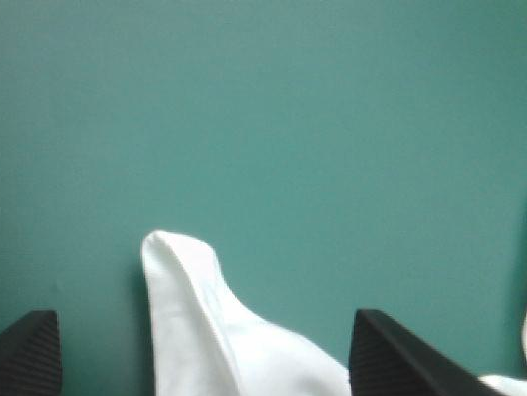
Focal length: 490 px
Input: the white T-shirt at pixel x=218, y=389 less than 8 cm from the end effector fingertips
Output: Yes
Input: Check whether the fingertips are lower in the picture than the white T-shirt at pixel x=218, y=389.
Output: No
